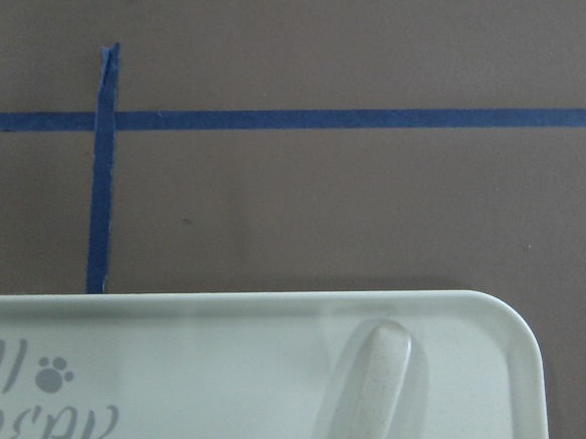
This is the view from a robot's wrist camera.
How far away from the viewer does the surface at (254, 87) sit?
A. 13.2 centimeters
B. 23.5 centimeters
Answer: B. 23.5 centimeters
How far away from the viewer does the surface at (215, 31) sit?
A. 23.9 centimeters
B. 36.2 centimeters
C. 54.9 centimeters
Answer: A. 23.9 centimeters
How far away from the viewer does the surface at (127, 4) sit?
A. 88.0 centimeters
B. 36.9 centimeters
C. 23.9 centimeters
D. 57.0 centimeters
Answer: C. 23.9 centimeters
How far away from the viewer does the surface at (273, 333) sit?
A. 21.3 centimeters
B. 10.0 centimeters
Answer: A. 21.3 centimeters
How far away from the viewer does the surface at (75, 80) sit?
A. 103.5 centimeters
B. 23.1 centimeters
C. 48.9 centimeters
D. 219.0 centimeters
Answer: B. 23.1 centimeters
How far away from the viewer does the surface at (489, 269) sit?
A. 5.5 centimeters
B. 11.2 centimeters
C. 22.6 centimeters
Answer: C. 22.6 centimeters
